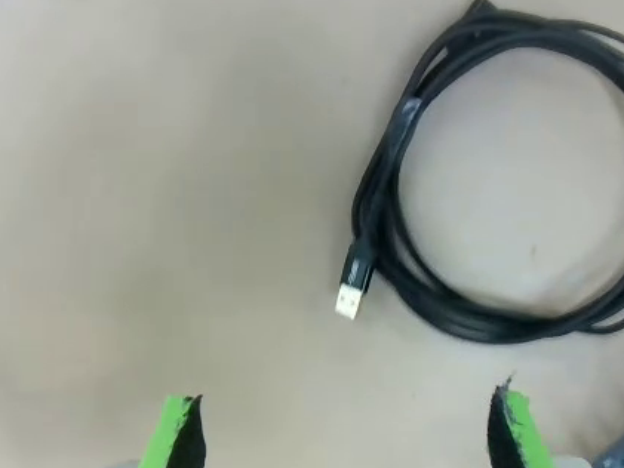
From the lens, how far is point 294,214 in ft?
0.87

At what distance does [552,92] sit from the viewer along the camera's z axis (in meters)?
0.25

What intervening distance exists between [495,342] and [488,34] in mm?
148

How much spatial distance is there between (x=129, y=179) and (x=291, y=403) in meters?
0.15

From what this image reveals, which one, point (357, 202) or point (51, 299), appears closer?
point (357, 202)

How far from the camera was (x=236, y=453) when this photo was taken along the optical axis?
0.927 feet

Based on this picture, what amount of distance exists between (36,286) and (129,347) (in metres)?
0.07

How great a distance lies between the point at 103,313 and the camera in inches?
10.98

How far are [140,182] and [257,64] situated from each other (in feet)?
0.28

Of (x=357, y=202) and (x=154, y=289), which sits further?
(x=154, y=289)

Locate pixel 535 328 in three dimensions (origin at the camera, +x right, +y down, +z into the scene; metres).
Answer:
(0.110, 0.046, 0.246)

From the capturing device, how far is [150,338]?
278mm

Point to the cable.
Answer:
[531, 171]

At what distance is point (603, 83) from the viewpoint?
0.24 m

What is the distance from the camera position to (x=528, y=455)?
3.81 inches

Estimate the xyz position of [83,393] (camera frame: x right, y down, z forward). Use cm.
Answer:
(-13.6, 9.2, 28.6)

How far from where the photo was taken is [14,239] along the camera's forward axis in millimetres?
279
